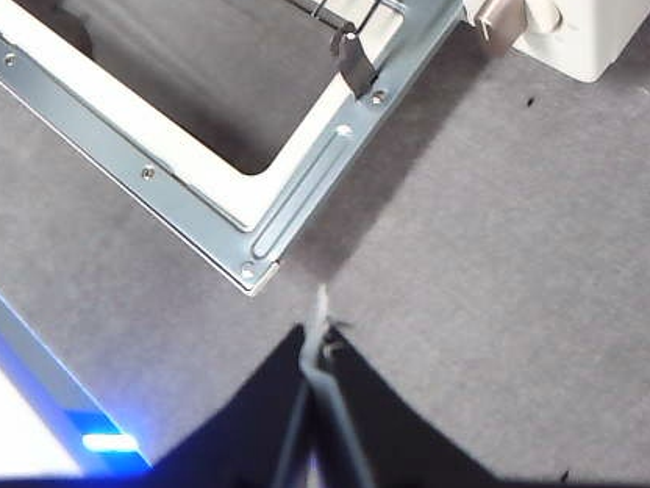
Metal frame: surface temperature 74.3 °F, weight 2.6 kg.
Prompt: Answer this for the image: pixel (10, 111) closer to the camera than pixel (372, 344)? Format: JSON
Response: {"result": false}

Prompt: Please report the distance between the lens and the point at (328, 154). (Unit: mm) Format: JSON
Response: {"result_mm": 338}

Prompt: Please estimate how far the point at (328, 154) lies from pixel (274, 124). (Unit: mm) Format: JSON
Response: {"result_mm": 57}

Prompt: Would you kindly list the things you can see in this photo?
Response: A metal frame with screws and a white inner border, a white object with a rounded corner, a glowing blue light beside a bright white area, and dark gripper jaws, all over a grey surface.

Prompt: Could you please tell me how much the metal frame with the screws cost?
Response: Can't tell from the photo.

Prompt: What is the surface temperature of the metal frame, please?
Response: 74.3 °F

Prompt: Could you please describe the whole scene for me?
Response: The view looks down on a grey surface, with dark gripper jaws coming in from the bottom edge. A metal frame with a white inner border fills much of the upper left, and part of a white object shows at the upper right. A bright blue light glows in the lower left corner.

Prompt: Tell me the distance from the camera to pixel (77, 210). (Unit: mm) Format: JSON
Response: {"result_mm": 414}

